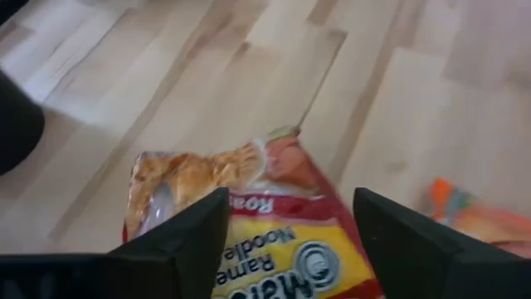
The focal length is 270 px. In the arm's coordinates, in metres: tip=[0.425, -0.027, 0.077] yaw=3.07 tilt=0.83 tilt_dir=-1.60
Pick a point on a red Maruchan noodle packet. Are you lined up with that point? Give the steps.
Red Maruchan noodle packet: at (249, 224)
Going straight down, the gripper lands at: (291, 216)
Offset right in the picture ≈ -0.021 m
Offset up in the picture ≈ -0.003 m
Picture right, in the arm's axes = (cos(yaw), sin(yaw)) = (cos(3.07), sin(3.07)) = (-0.997, 0.072)
Picture up, in the arm's axes = (-sin(yaw), cos(yaw)) = (-0.072, -0.997)
Move = offset right × picture right + offset up × picture up = -0.021 × (-0.997, 0.072) + (-0.003) × (-0.072, -0.997) = (0.021, 0.001) m
Target = tip + move = (0.425, -0.027) + (0.021, 0.001) = (0.446, -0.026) m
Length of the move = √(0.021² + 0.001²) = 0.021 m
Lined up (within 0.02 m)? 0.021 ≥ 0.02, so no
